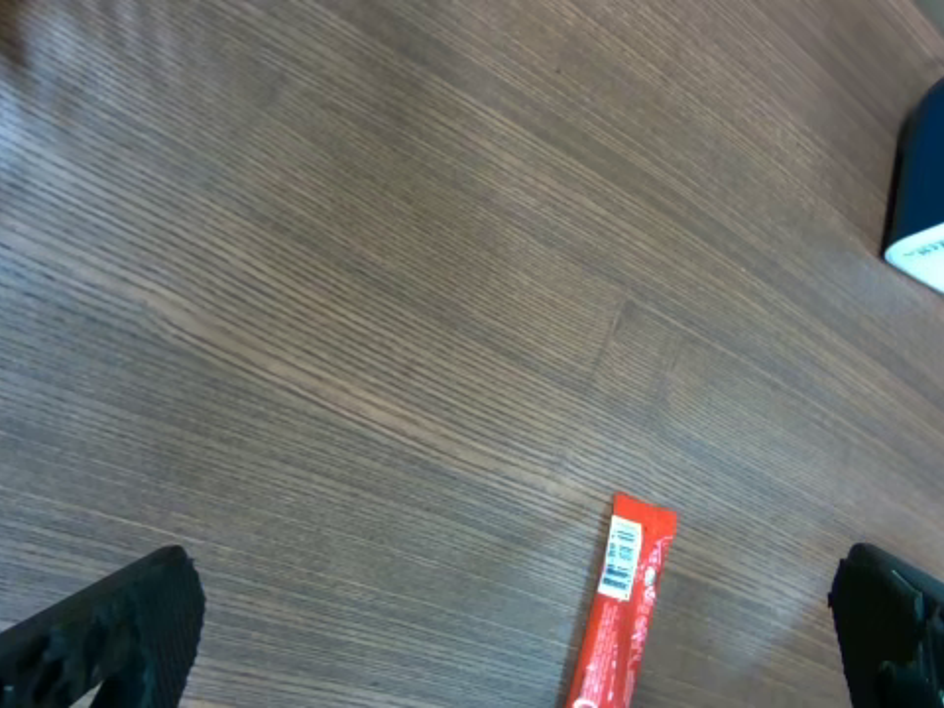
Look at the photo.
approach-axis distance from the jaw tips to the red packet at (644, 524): 15.2 centimetres
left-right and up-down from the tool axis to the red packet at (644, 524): right: 5.5 centimetres and down: 12.0 centimetres
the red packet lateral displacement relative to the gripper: right: 5.5 centimetres
